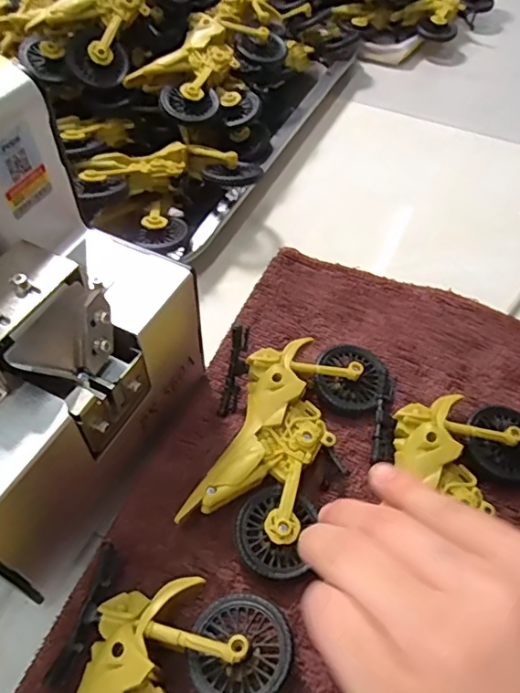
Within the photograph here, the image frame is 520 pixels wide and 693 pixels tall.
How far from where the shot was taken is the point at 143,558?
218mm

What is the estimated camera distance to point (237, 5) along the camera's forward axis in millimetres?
435

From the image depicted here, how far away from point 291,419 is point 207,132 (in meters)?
0.22

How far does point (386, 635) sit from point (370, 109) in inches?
16.41

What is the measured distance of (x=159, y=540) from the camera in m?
0.22

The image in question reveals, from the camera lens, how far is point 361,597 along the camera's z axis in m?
0.14

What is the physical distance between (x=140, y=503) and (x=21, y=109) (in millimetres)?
159

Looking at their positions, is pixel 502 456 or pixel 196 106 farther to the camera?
pixel 196 106

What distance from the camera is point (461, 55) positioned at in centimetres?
50.8

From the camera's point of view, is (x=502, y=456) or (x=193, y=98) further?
(x=193, y=98)

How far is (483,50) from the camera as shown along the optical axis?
1.677 ft

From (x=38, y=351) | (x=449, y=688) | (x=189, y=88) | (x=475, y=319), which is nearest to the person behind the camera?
(x=449, y=688)

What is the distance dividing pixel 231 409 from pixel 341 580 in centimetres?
12.6

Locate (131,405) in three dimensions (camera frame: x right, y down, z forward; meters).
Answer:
(-0.051, 0.023, 0.211)

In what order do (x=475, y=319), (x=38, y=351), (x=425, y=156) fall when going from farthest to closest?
(x=425, y=156) → (x=475, y=319) → (x=38, y=351)

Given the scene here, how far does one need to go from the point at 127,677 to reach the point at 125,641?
0.01 metres

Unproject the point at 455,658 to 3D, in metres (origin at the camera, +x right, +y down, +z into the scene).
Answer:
(0.046, 0.073, 0.126)

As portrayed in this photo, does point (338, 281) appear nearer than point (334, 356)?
No

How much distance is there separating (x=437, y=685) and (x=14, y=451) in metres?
0.14

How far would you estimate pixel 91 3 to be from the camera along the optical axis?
0.32 meters

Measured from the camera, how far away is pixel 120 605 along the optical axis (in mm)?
194

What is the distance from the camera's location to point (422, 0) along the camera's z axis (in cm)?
48.8

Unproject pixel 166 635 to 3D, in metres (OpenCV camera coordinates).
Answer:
(-0.033, 0.101, 0.187)
